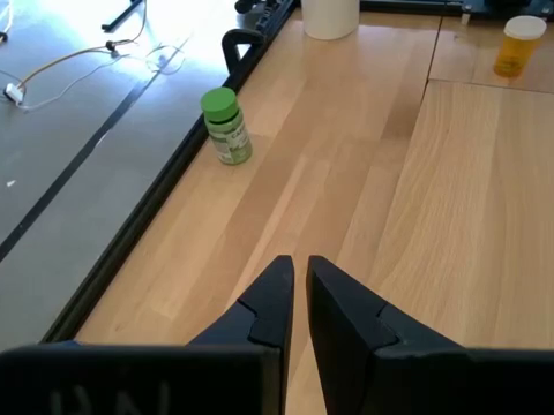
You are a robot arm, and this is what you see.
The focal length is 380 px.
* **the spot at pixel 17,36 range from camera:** 271.7 centimetres.
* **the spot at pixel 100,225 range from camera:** 155.6 centimetres.
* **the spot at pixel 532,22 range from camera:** 49.3 centimetres.
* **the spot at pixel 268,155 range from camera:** 51.9 centimetres.
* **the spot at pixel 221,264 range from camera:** 43.0 centimetres.
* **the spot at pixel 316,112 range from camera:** 55.6 centimetres.
